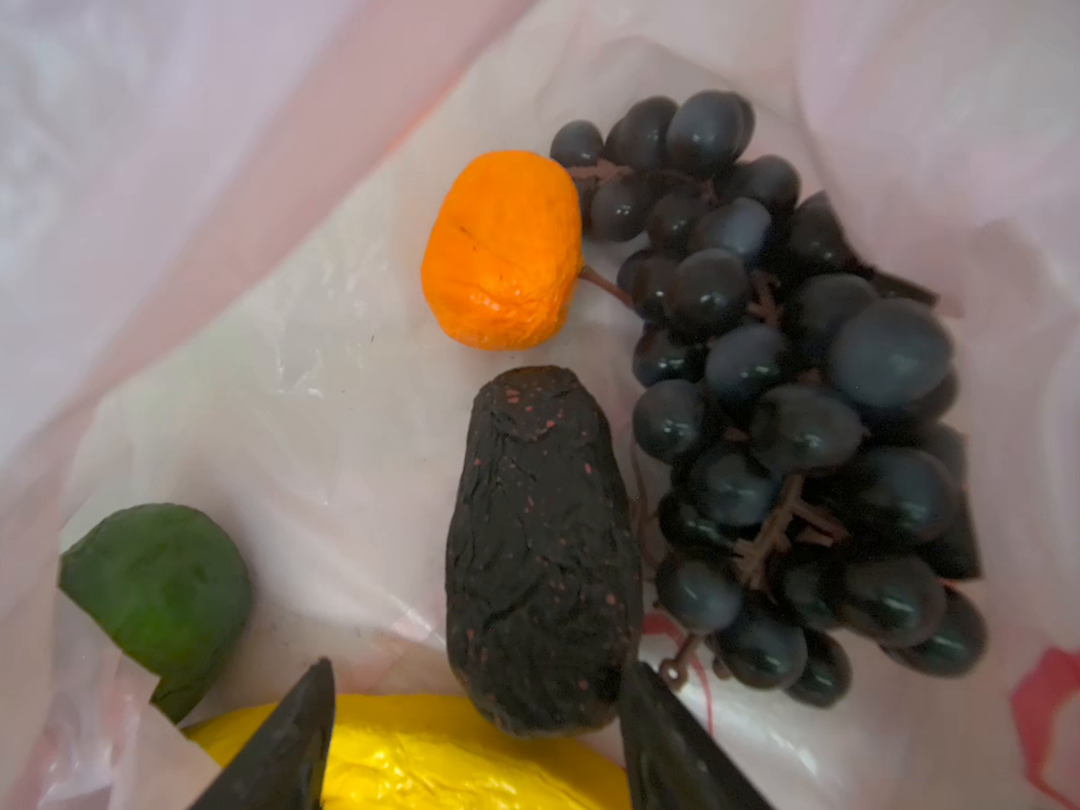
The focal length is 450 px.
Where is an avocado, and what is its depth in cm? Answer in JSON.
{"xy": [154, 572], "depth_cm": 13.5}
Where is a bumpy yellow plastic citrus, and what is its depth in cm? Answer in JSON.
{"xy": [416, 754], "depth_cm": 12.2}
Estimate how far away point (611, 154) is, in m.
0.148
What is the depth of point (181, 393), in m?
0.189
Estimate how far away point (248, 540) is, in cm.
17.2
